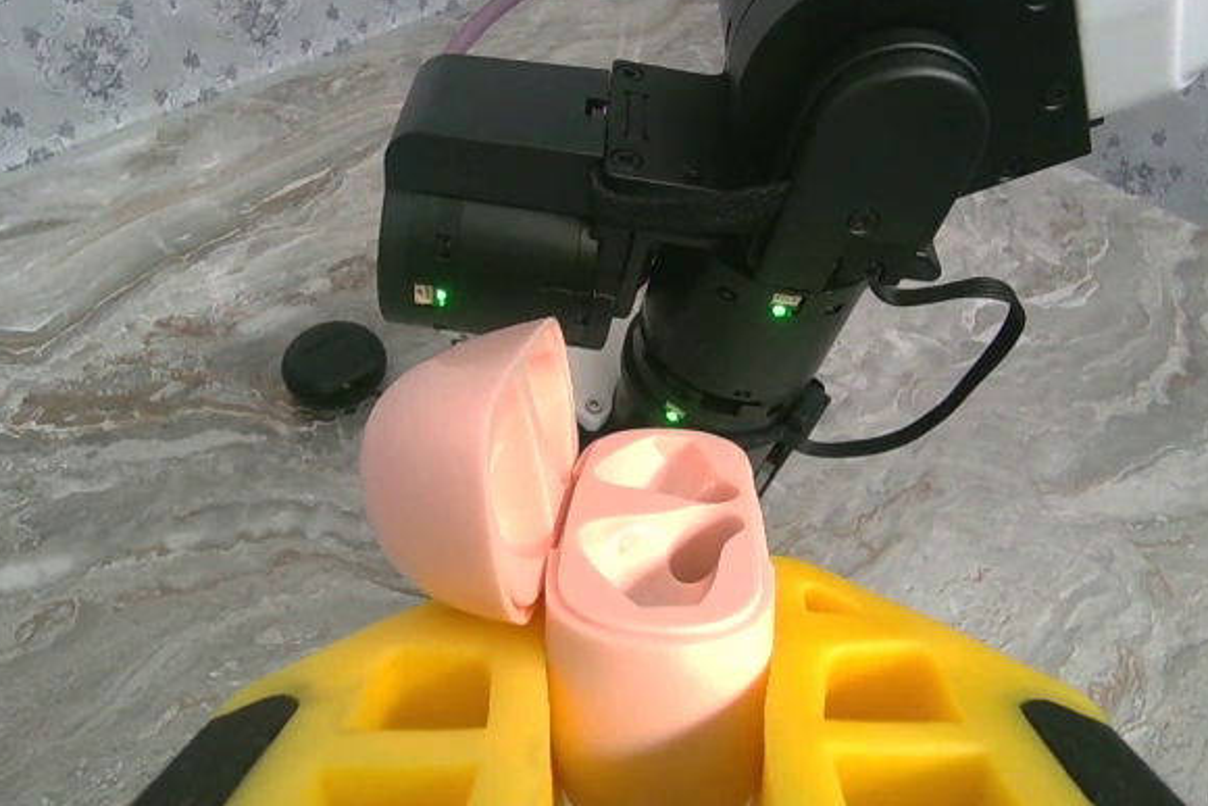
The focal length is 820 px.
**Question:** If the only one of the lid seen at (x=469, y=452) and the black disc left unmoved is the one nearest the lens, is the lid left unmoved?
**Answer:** yes

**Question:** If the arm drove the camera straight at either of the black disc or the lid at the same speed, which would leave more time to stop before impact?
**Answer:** the black disc

